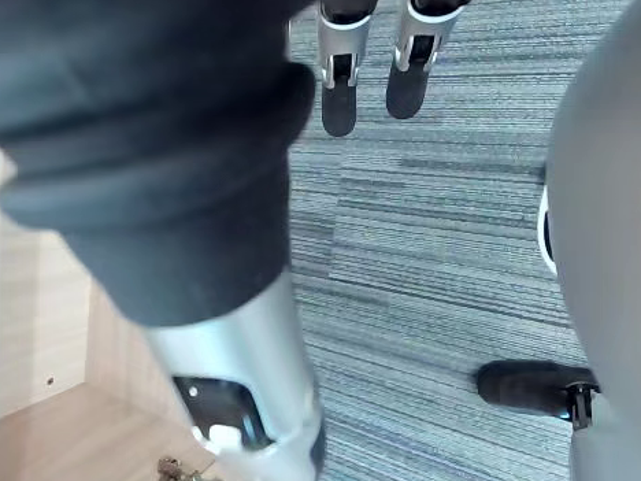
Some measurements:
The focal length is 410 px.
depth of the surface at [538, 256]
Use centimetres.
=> Maybe 56.8 centimetres.
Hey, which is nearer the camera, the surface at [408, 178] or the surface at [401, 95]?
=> That would be the surface at [401, 95].
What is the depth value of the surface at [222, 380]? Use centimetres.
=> 6.6 centimetres, roughly.
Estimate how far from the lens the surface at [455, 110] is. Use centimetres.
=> Looks like 58.3 centimetres.
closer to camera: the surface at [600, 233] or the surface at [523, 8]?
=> The surface at [600, 233], it seems.
